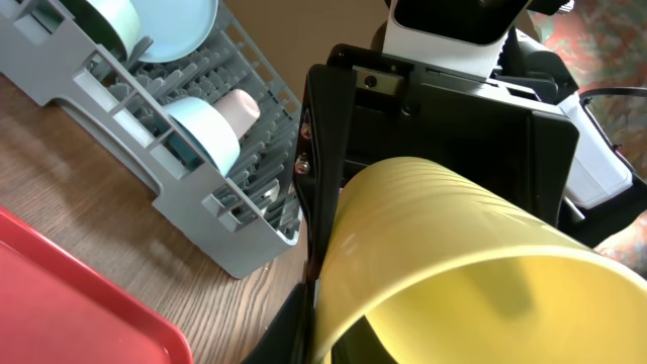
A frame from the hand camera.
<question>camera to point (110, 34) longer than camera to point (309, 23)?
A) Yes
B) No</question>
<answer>B</answer>
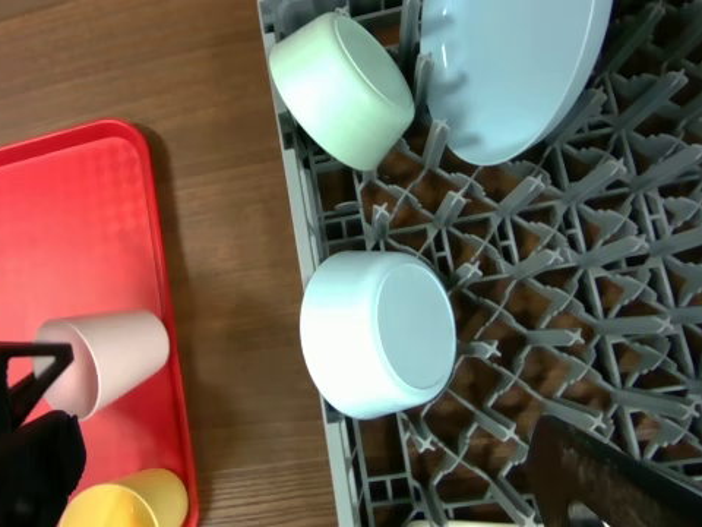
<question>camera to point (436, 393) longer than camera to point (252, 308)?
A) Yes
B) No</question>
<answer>B</answer>
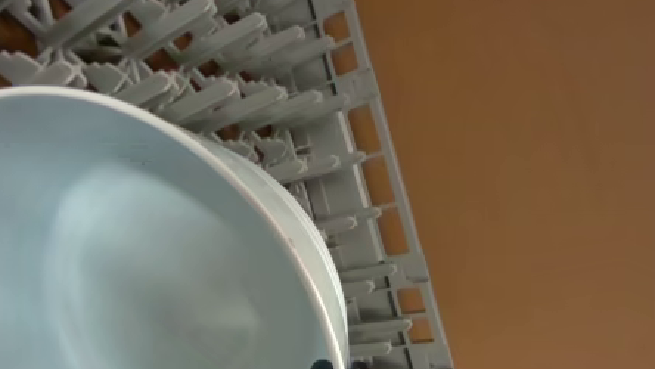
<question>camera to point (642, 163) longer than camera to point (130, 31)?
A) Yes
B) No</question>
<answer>A</answer>
